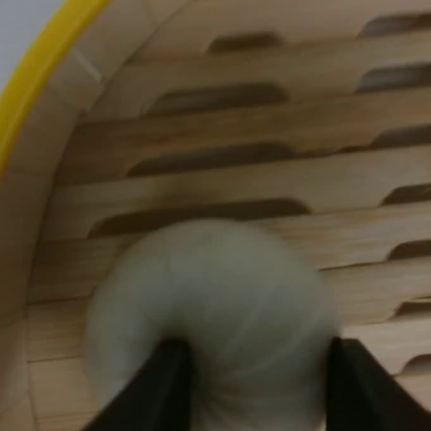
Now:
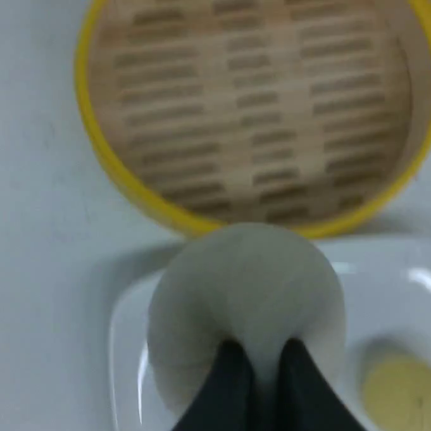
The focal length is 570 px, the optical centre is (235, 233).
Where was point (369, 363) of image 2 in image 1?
out of view
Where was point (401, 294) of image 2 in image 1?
out of view
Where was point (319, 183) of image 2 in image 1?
out of view
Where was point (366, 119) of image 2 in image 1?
out of view
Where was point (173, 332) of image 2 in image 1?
moved
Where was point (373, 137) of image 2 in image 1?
out of view
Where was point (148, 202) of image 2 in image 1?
out of view
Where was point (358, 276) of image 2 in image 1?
out of view
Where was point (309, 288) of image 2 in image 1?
moved
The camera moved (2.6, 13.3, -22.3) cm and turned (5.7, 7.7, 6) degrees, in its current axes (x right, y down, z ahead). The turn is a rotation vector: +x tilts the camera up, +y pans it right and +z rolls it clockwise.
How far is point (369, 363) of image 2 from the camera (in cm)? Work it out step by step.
Match in image 1: out of view, so can't triangulate
Estimated depth: about 38.0 cm
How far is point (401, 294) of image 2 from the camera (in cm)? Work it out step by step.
Match in image 1: out of view, so can't triangulate
Estimated depth: about 38.6 cm
